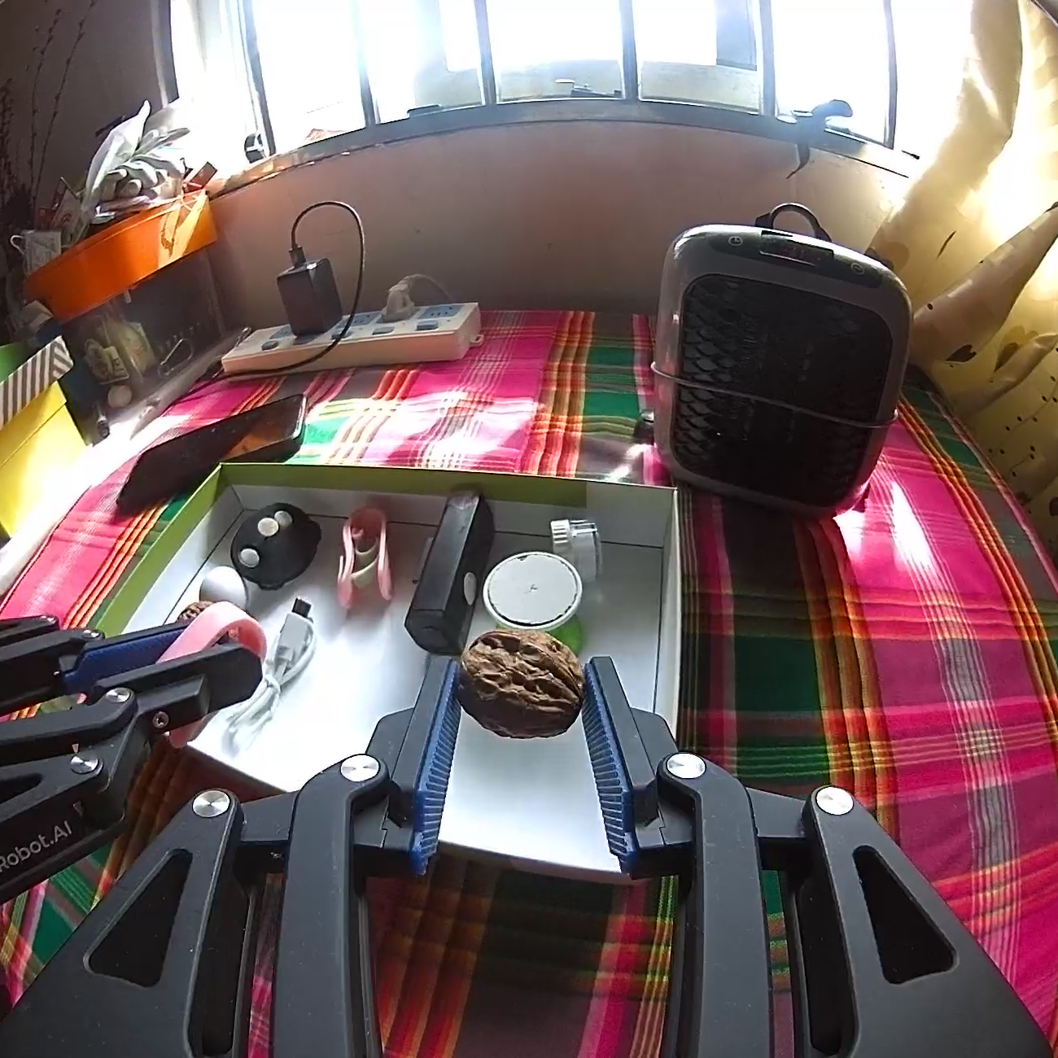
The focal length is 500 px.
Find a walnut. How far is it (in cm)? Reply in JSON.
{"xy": [522, 683], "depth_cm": 10.5}
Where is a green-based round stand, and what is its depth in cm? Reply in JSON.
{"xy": [535, 593], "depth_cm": 16.9}
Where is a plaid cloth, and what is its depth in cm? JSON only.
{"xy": [885, 651], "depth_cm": 17.0}
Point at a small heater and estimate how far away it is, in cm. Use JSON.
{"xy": [776, 358], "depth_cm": 17.7}
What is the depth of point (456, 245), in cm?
46.2
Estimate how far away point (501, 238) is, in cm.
44.9
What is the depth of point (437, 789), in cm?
8.2
